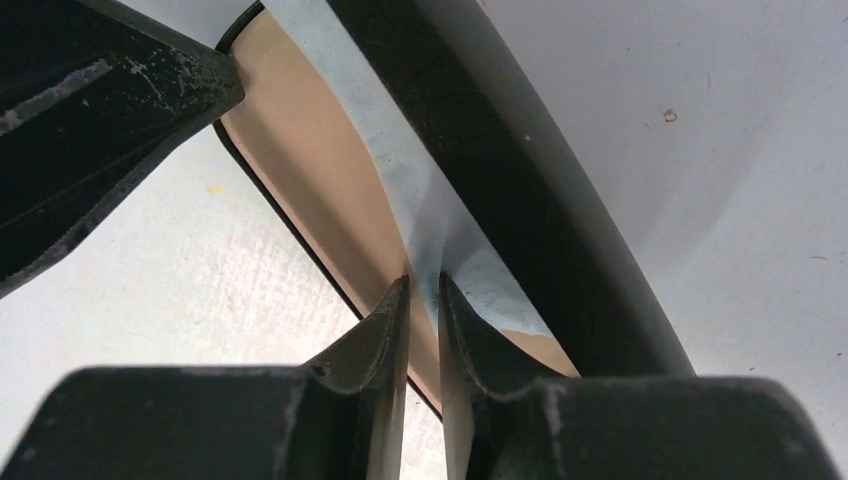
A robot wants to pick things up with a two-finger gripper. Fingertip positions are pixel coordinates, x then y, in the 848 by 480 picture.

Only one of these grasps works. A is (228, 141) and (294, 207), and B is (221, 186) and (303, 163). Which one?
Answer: B

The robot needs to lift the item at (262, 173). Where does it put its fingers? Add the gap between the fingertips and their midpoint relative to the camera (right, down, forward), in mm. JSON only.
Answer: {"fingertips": [[212, 199], [311, 139]], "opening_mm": 41, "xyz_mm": [-55, -23, 143]}

